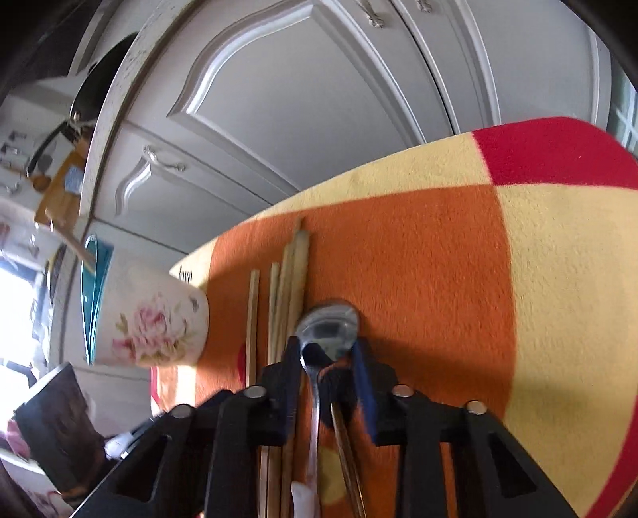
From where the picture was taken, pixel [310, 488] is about 10.6 centimeters away.
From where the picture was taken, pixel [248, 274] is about 20.0 centimeters away.
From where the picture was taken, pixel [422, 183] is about 12.5 centimeters away.
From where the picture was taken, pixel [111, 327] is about 13.7 centimeters away.
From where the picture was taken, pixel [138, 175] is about 40.6 centimeters away.
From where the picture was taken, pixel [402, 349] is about 11.1 centimeters away.
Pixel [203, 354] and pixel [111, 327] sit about 9.9 centimeters from each other.
